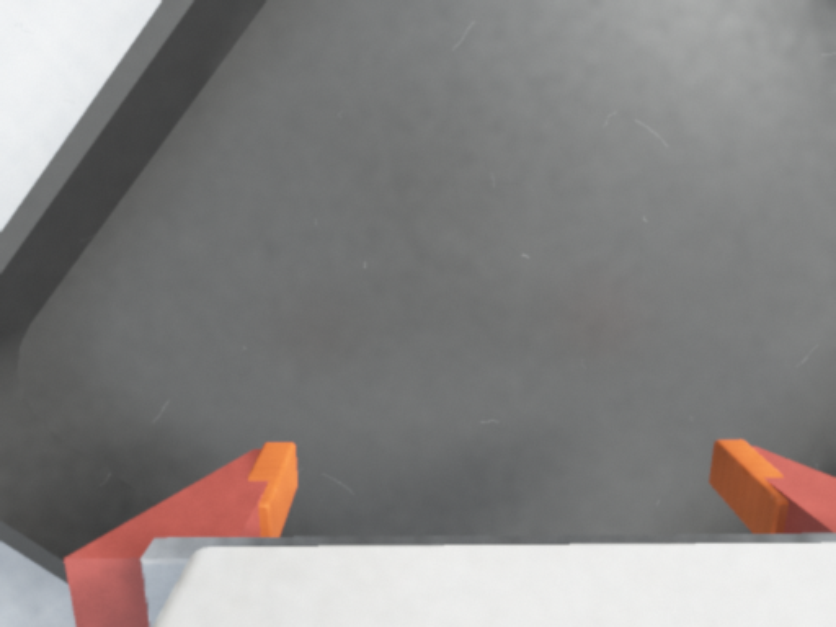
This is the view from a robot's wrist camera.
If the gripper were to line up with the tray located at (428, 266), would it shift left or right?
Left.
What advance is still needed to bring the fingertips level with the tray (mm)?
About 42 mm.
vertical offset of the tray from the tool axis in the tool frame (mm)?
Up: 36 mm.
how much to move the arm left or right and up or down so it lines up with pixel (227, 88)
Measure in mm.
Left: 67 mm, up: 82 mm.
